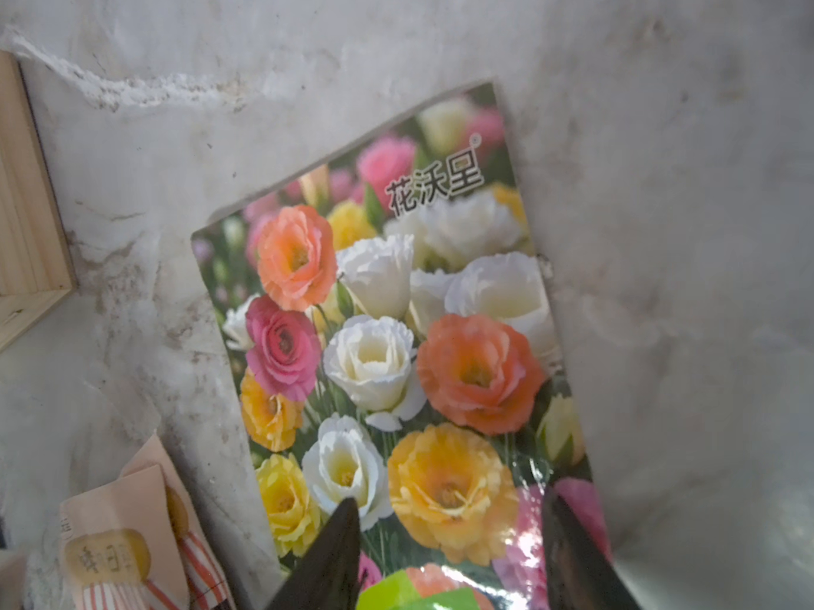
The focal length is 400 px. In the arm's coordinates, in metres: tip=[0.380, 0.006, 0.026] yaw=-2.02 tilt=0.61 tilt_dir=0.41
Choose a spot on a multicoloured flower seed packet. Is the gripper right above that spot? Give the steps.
Multicoloured flower seed packet: at (384, 340)
Going straight down, the gripper lands at: (470, 498)
Offset right in the picture ~ -0.027 m
Offset up in the picture ~ 0.036 m
Picture right, in the arm's axes = (cos(yaw), sin(yaw)) = (cos(-2.02), sin(-2.02)) = (-0.434, -0.901)
Picture up, in the arm's axes = (-sin(yaw), cos(yaw)) = (0.901, -0.434)
Move = offset right * picture right + offset up * picture up = -0.027 * (-0.434, -0.901) + 0.036 * (0.901, -0.434) = (0.044, 0.009) m
Target = tip + move = (0.380, 0.006) + (0.044, 0.009) = (0.424, 0.015) m
Distance to move = sqrt(0.044**2 + 0.009**2) = 0.045 m
Lined up (within 0.02 m)? 0.045 >= 0.02, so no
